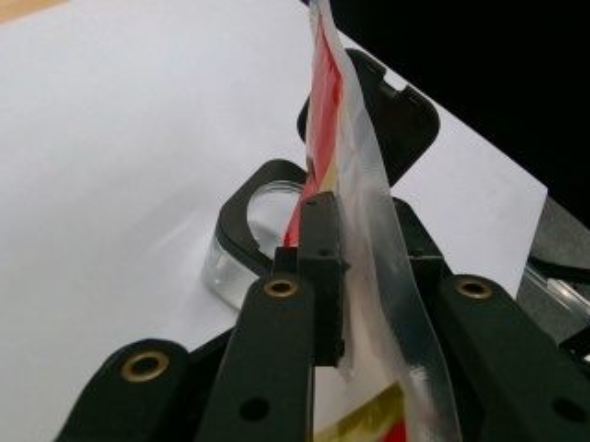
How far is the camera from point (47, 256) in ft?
0.87

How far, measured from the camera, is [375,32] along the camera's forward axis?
1.03 meters

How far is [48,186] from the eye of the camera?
0.29 metres

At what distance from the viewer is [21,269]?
0.26 metres

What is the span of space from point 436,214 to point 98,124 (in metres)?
0.31

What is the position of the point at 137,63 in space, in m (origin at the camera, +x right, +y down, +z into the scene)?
(-0.142, -0.143, 0.367)

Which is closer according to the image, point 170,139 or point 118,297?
point 118,297

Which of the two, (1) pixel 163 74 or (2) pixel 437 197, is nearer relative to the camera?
(1) pixel 163 74

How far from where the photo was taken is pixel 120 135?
0.33m

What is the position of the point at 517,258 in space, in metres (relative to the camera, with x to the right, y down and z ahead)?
(0.228, 0.039, 0.400)

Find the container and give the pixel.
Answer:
(262, 229)

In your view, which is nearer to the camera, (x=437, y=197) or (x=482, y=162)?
(x=437, y=197)

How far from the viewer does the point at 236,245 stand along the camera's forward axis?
0.723ft

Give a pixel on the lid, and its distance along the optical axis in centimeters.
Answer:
(388, 111), 21.3 centimeters

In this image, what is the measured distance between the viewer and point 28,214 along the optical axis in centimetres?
27.5

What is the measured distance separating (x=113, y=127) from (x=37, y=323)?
159mm

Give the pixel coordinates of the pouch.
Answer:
(354, 185)

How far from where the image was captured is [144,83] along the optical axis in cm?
35.9

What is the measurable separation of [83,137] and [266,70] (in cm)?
19.0

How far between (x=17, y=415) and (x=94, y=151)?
0.599 feet
